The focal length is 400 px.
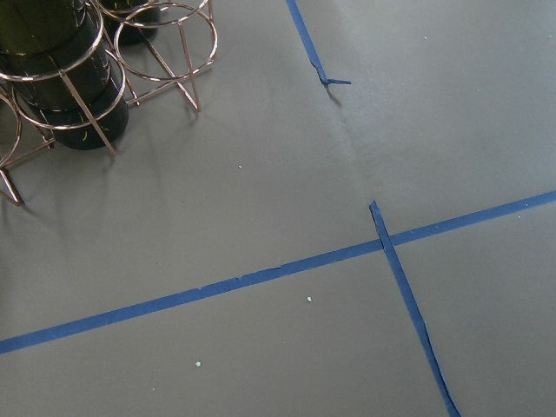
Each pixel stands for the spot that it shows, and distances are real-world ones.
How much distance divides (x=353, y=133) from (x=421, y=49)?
13.8 cm

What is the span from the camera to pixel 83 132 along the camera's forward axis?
33.4 cm

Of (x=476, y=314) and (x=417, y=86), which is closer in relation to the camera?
(x=476, y=314)

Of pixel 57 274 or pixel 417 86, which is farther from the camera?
pixel 417 86

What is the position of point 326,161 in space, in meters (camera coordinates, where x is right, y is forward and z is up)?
(0.045, 0.380, 0.047)

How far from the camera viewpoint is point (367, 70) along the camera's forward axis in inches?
16.59

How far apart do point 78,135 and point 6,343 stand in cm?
16.9

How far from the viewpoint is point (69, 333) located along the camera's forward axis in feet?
1.008

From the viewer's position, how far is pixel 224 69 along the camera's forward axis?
0.404 m

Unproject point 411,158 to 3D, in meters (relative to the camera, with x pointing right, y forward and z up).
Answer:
(0.128, 0.390, 0.051)

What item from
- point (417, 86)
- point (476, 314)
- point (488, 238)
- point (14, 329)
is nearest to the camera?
point (14, 329)

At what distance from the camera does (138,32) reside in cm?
40.1

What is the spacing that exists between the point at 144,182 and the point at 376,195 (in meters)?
0.209

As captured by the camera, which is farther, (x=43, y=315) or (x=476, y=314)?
(x=476, y=314)

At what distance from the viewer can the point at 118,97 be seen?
33.3cm

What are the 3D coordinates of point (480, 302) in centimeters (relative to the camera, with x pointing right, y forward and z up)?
(17.4, 34.8, -7.9)

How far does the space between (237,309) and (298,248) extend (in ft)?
0.237

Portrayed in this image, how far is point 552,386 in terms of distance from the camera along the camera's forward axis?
1.080 ft

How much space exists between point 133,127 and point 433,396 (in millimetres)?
344

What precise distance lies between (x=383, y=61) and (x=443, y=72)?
66 mm

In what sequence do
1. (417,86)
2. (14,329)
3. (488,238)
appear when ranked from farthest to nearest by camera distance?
(417,86), (488,238), (14,329)

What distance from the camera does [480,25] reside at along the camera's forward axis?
461 millimetres

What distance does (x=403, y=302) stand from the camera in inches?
13.42
